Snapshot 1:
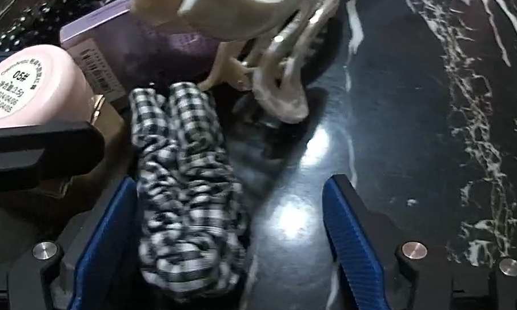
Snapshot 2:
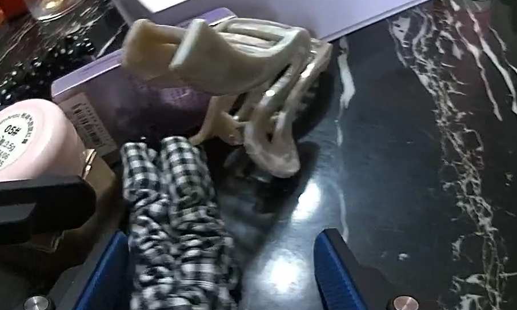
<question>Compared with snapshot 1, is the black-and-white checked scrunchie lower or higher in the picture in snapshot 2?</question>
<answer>Lower</answer>
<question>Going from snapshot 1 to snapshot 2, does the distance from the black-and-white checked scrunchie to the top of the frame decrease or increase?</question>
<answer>Increase</answer>
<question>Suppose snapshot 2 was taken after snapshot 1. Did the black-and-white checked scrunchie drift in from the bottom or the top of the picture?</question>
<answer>The top</answer>
